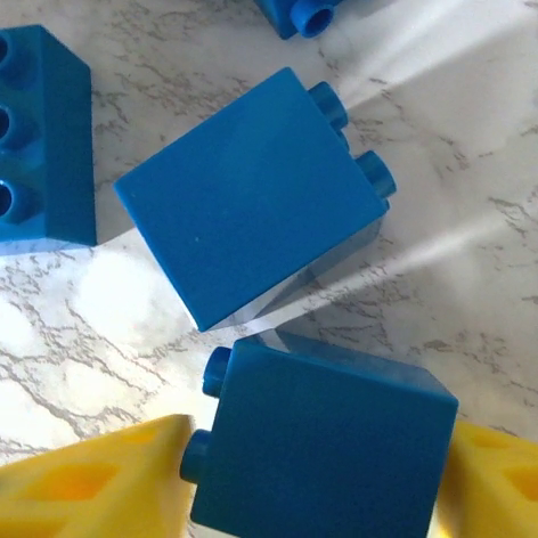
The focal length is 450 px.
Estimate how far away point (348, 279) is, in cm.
10.6
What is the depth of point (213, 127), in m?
0.078
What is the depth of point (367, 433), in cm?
7.2
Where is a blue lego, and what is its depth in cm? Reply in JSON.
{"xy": [19, 187], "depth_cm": 9.1}
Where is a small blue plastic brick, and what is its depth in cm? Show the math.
Pixel: (326, 443)
Endpoints: (214, 422), (439, 480)
Size in pixels = sqrt((439 - 214)^2 + (480 - 422)^2) = 232 px
Real size: about 3.8 cm
Depth = focal length * real size / size in pixels = 450 * 3.8 / 232 = 7.4 cm
